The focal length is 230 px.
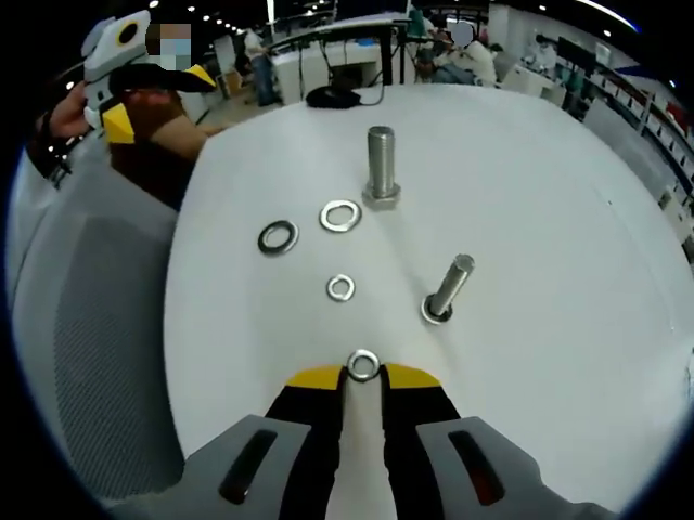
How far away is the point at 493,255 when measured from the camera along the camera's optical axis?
15.5 cm

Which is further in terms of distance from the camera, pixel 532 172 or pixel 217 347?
pixel 532 172

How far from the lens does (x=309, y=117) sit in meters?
0.324

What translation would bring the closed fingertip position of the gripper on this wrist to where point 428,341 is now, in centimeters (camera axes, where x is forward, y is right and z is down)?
(0.3, 4.0, -1.5)

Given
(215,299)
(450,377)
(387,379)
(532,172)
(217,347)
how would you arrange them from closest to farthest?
(387,379), (450,377), (217,347), (215,299), (532,172)

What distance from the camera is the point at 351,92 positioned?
1.079 ft

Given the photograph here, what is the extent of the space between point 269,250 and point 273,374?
9.5 cm

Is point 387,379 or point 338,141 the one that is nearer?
point 387,379

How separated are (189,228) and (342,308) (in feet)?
0.664

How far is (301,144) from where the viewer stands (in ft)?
0.880

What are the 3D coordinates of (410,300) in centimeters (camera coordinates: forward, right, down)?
(14.4, 3.5, 2.4)

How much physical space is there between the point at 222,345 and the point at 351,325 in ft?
0.309

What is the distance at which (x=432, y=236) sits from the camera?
169mm

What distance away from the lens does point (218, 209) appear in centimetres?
21.7

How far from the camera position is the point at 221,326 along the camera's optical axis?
0.474 ft

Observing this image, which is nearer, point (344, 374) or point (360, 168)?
point (344, 374)

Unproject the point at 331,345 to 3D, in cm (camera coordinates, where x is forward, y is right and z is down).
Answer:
(13.3, -1.5, 4.9)

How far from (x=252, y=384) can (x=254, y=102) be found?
4.252 metres

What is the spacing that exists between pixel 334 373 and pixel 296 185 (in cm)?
18.5

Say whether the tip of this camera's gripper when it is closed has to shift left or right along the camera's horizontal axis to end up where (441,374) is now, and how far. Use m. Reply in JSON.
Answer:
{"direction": "right", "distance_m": 0.046}

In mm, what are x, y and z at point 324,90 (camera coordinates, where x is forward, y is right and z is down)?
(329, -56, -317)

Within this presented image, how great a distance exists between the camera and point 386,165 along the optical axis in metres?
0.157

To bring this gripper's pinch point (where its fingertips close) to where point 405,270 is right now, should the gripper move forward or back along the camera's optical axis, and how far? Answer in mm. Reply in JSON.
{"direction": "forward", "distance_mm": 30}

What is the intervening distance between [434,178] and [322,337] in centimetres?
17.8

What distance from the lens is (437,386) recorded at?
0.270 ft

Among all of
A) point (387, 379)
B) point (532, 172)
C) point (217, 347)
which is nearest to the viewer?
point (387, 379)

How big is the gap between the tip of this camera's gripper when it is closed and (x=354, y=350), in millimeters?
12
